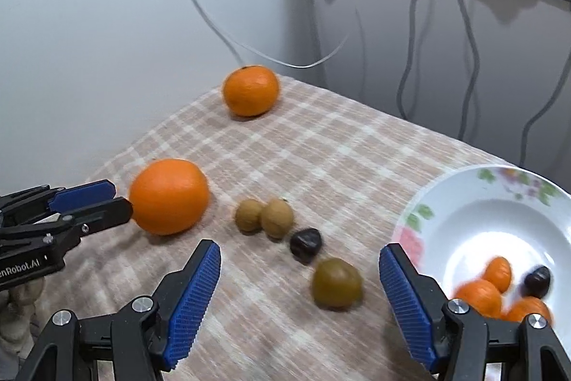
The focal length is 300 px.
Input: The arm sets a ruler down so it separates the dark fruit near column 307, row 241 from the orange near column 169, row 196. Which side of the ruler is the dark fruit near column 307, row 241 on in the image, left or right?
Output: right
Input: Suppose the white floral plate near column 472, row 215 gets nudged to the left in the picture; would it end up more centred?
Output: yes
Input: If the yellow-green fruit near column 336, row 282 were shoved straight away from the orange near column 169, row 196, which way would it slide in the camera's view, right or left?
Output: right
